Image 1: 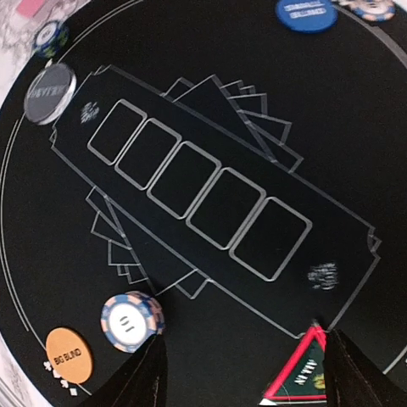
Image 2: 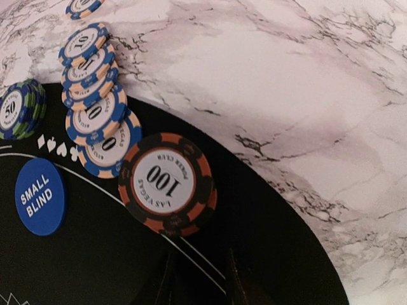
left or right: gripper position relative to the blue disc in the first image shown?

Left.

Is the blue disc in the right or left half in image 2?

Left.

